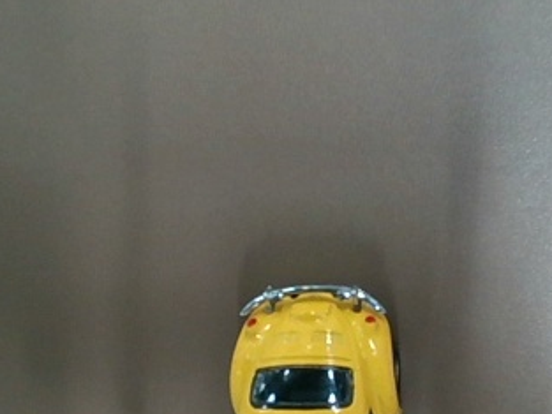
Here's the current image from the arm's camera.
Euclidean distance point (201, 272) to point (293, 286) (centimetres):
3
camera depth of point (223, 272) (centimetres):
21
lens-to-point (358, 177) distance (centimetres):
20
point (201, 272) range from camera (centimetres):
21
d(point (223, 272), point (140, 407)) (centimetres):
5
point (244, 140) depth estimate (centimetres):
20
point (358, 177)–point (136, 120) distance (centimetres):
7
